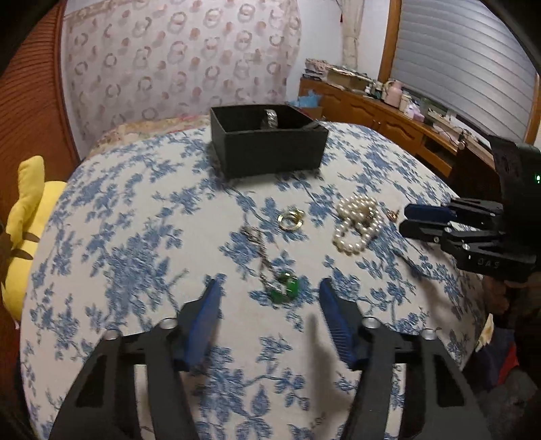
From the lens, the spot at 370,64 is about 1392 mm away.
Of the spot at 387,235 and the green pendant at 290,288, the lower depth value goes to the green pendant at 290,288.
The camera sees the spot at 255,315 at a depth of 130 mm.
